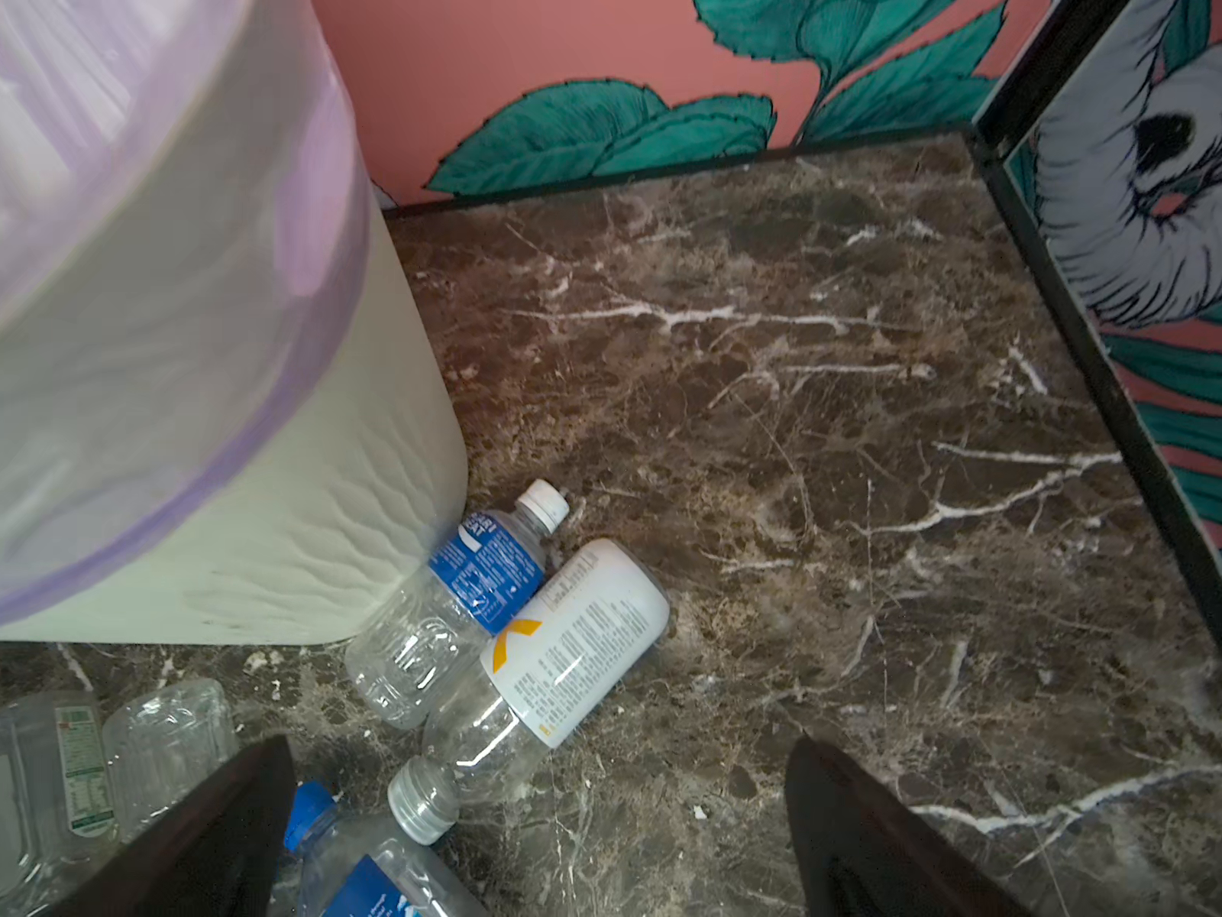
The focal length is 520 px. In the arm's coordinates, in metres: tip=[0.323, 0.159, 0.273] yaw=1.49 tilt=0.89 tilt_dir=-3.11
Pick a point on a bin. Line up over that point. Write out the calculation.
Bin: pixel (165, 476)
Going straight down, the gripper lands at: (589, 732)
Offset right in the picture ≈ -0.095 m
Offset up in the picture ≈ 0.063 m
Picture right, in the arm's axes = (cos(yaw), sin(yaw)) = (cos(1.49), sin(1.49)) = (0.081, 0.997)
Picture up, in the arm's axes = (-sin(yaw), cos(yaw)) = (-0.997, 0.081)
Move = offset right × picture right + offset up × picture up = -0.095 × (0.081, 0.997) + 0.063 × (-0.997, 0.081) = (-0.071, -0.090) m
New position = tip + move = (0.323, 0.159) + (-0.071, -0.090) = (0.252, 0.069) m
Length of the move = √((-0.071)² + (-0.090)²) = 0.115 m
Already lined up (within 0.02 m)? 0.115 ≥ 0.02, so no
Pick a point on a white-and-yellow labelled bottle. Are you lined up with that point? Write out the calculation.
White-and-yellow labelled bottle: pixel (571, 636)
Going straight down, the gripper lands at: (589, 732)
Offset right in the picture ≈ -0.004 m
Offset up in the picture ≈ 0.047 m
Picture right, in the arm's axes = (cos(yaw), sin(yaw)) = (cos(1.49), sin(1.49)) = (0.081, 0.997)
Picture up, in the arm's axes = (-sin(yaw), cos(yaw)) = (-0.997, 0.081)
Move = offset right × picture right + offset up × picture up = -0.004 × (0.081, 0.997) + 0.047 × (-0.997, 0.081) = (-0.047, 0.000) m
New position = tip + move = (0.323, 0.159) + (-0.047, 0.000) = (0.276, 0.159) m
Length of the move = √((-0.047)² + 0.000²) = 0.047 m
Lined up (within 0.02 m)? 0.047 ≥ 0.02, so no
